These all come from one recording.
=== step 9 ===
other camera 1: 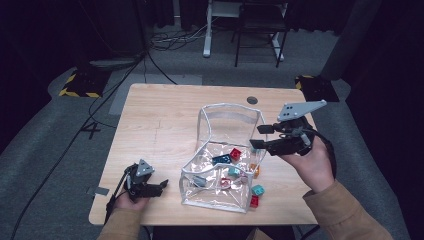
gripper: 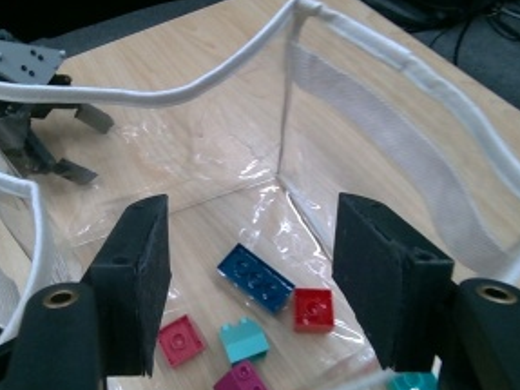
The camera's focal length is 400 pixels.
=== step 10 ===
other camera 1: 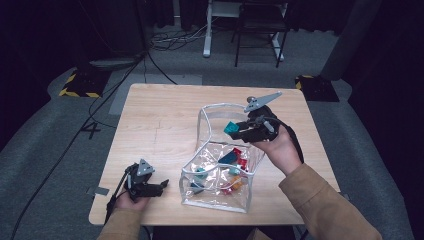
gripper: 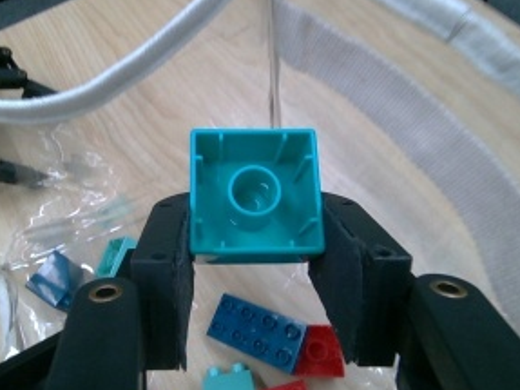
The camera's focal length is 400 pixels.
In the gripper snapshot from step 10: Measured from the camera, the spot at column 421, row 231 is 32 centimeters away.
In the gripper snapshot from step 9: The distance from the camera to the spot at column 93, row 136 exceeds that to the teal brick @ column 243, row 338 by 14 centimeters.
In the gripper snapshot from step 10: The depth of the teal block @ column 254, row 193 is 11 centimeters.
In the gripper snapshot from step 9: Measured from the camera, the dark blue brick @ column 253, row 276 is 35 centimeters away.
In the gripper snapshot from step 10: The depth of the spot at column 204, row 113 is 36 centimeters.
